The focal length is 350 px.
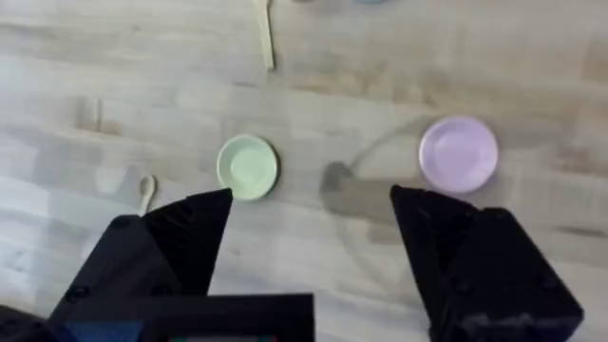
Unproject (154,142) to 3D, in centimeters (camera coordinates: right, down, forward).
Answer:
(-20.6, -3.1, 46.7)

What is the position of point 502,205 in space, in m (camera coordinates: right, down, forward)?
(0.212, 0.043, 0.380)

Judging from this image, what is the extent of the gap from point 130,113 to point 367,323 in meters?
0.411

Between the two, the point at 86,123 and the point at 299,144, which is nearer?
the point at 299,144

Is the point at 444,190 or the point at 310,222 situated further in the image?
the point at 310,222

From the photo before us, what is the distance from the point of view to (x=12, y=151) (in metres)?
0.519

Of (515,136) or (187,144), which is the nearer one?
(515,136)

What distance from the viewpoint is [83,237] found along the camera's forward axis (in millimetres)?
496

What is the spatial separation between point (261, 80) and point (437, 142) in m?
0.221

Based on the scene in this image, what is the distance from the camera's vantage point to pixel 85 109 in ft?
1.608

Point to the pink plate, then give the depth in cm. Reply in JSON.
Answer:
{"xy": [459, 153], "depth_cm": 37.9}

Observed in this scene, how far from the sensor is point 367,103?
1.321ft

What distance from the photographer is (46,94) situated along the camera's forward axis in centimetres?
50.4

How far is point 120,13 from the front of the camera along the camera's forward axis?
1.549 feet

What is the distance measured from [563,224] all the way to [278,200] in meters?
0.313

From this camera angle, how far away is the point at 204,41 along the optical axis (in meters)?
0.445

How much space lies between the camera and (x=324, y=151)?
417mm

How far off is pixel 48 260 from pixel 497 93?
2.088ft
